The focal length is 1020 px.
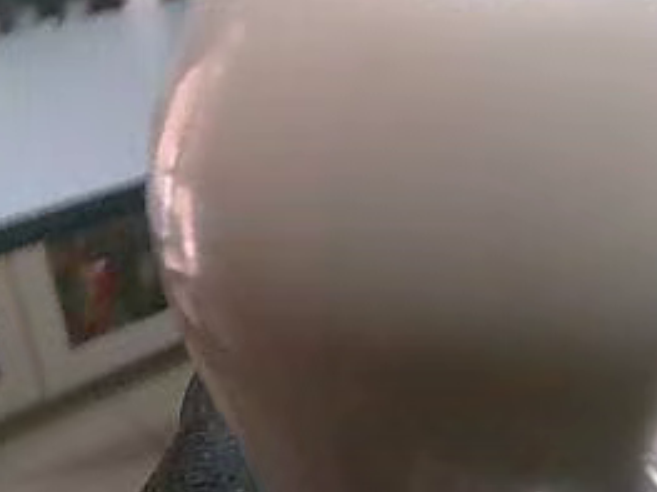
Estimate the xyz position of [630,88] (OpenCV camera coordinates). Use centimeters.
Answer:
(1.5, -0.8, 5.0)

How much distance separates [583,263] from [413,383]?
0.010 m

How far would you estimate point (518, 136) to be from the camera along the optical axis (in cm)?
4.9

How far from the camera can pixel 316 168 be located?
51mm

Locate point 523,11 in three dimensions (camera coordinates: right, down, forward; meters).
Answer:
(0.010, -0.011, 0.050)

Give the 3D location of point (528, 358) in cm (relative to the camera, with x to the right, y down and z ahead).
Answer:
(1.0, 0.6, 5.1)

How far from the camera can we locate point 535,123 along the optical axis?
4.9 cm

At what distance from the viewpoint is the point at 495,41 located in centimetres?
5.0

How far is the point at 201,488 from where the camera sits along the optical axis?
65 millimetres

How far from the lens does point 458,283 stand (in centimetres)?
5.0

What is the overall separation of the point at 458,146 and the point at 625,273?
0.010 m

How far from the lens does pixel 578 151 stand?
0.049 meters

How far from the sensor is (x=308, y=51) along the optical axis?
0.052 metres

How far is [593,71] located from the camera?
5.0 centimetres
